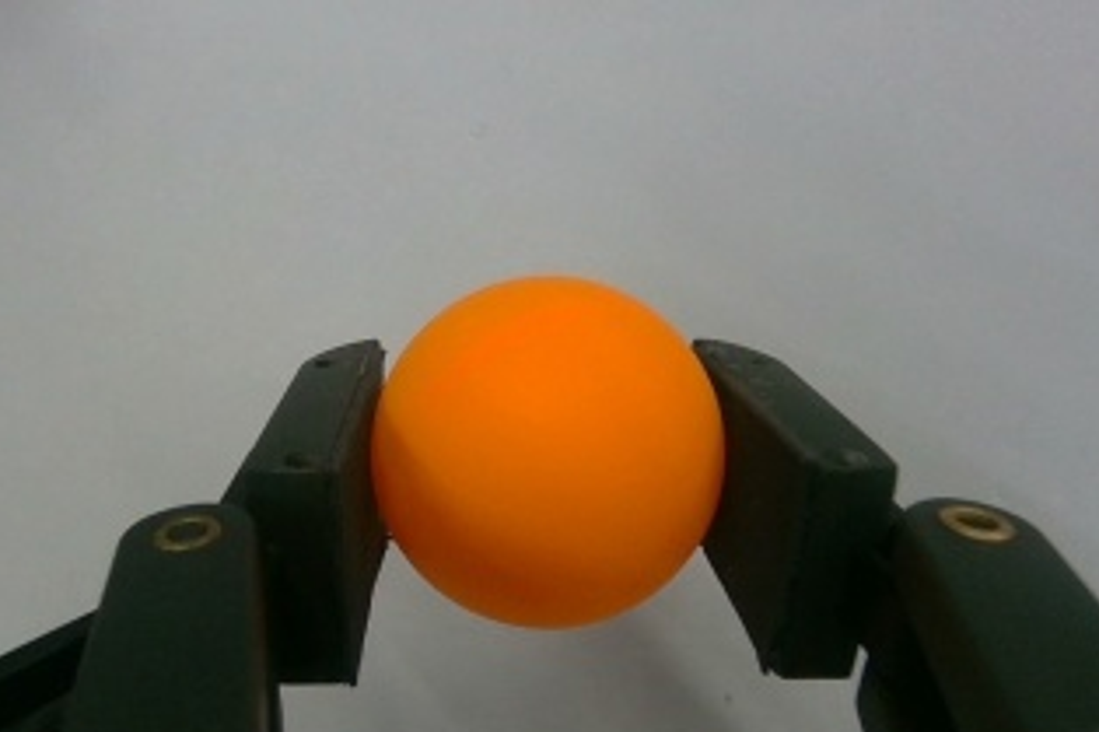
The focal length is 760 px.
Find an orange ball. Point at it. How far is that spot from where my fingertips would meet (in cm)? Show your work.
Where the fingertips would meet: at (541, 464), depth ≈ 11.2 cm
Orange ball: at (547, 446), depth ≈ 7.8 cm
Ahead = object depth - fingertip depth = 7.8 - 11.2 = -3.4 cm
Right of the fingertips ≈ -0.2 cm
Down from the fingertips ≈ -0.4 cm
Total distance = sqrt(ahead^2 + right^2 + down^2) = sqrt((-3.4)^2 + (-0.2)^2 + (-0.4)^2) = 3.4 cm
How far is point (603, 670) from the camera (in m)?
0.14
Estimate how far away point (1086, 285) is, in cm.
14.4
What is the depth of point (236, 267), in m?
0.18
